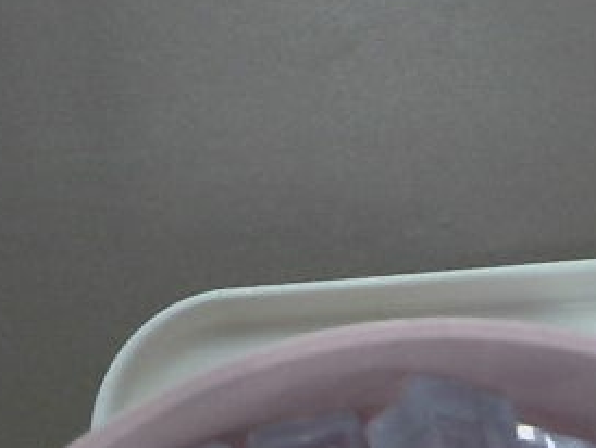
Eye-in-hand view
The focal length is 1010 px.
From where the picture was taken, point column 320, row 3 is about 29.3 centimeters away.
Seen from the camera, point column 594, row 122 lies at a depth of 28.5 centimeters.
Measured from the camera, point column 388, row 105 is 28.5 centimeters away.
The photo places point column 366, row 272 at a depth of 27.2 centimeters.
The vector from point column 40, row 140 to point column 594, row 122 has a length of 15.7 centimeters.
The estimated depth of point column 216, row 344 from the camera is 26.4 centimeters.
